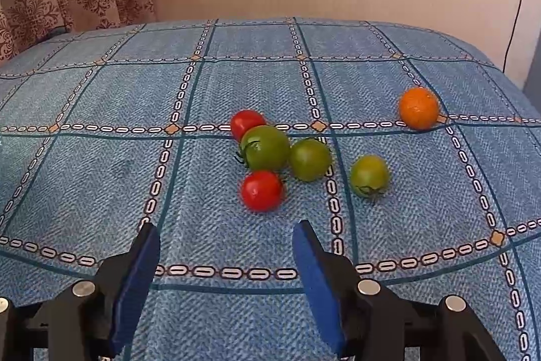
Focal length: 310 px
I'm wondering whether the green tomato at [310, 157] is less wide than 2.8 inches.
yes
Estimate the true distance between the orange at [418, 107] and the red tomato at [260, 188]. Answer in a sentence.
The straight-line distance between the orange at [418, 107] and the red tomato at [260, 188] is 6 inches.
Not the length, the width: how wide is the red tomato at [260, 188]? Answer in a sentence.
The breadth of the red tomato at [260, 188] is about 1 inch.
Estimate the distance between the camera and the green tomato at [310, 157]. Answer in a sentence.
The green tomato at [310, 157] has a depth from the camera of 8 inches.
The orange at [418, 107] — depth? Answer in a sentence.
The distance between the camera and the orange at [418, 107] comes out to 9 inches.
